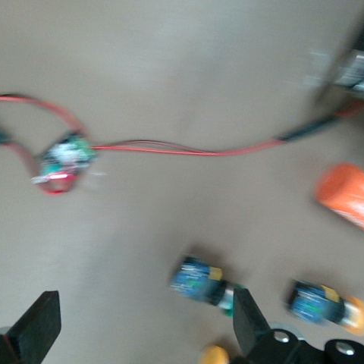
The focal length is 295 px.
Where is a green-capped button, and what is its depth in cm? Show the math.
Pixel: (202, 282)
Endpoints: (199, 301), (215, 267)
Apparent span = sqrt((215 - 199)**2 + (301 - 267)**2) = 38 px
Actual span ~ 4.0 cm
Distance = focal length * actual span / apparent span = 295 * 4.0 / 38 = 31.1 cm
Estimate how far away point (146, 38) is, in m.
0.275
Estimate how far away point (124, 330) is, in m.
0.360
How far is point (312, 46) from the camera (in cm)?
27.5
